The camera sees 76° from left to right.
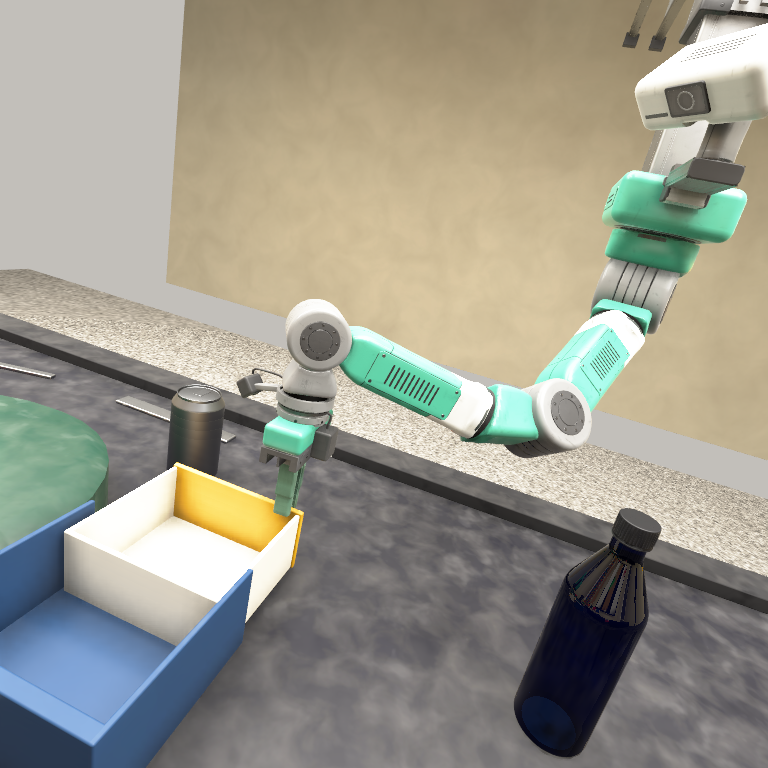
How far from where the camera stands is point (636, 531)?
1.400ft

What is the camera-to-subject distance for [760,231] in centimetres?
371.7

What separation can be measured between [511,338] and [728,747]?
13.443 feet

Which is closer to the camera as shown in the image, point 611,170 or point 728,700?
point 728,700

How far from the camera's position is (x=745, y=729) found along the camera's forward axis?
0.570 m

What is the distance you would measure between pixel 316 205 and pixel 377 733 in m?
4.761

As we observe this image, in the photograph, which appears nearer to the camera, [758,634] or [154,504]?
[154,504]

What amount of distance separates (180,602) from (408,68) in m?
4.705

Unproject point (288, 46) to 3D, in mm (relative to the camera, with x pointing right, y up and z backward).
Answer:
(-861, 3043, -4423)

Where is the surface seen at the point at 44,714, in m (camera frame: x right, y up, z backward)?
(-0.232, -0.226, -0.336)

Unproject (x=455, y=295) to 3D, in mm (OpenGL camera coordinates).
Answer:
(661, 818, -4535)

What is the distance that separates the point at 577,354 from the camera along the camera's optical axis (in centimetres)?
72.4

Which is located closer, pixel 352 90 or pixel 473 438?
pixel 473 438

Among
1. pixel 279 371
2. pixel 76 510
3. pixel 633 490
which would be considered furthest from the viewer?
pixel 279 371

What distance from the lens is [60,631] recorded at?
0.493 m

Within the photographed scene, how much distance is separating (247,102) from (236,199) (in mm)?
885

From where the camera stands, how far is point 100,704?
1.432 feet

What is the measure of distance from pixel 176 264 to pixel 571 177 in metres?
4.058

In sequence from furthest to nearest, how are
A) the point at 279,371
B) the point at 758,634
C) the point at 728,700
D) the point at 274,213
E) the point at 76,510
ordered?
the point at 274,213 > the point at 279,371 > the point at 758,634 > the point at 728,700 > the point at 76,510

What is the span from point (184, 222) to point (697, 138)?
17.476 ft

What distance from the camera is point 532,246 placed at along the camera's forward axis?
13.874 feet

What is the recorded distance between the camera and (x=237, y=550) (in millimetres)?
652

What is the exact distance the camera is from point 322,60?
14.319 feet
